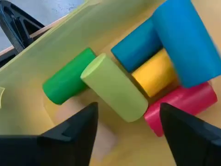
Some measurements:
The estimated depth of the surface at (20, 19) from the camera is 148 millimeters.
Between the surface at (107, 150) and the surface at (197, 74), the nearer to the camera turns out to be the surface at (197, 74).
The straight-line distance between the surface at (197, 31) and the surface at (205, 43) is 10 millimeters.
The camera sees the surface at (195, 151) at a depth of 67 millimeters.
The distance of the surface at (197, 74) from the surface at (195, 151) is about 53 millimeters.
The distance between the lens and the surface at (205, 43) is 99 millimeters.
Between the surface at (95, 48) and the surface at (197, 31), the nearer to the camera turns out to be the surface at (197, 31).
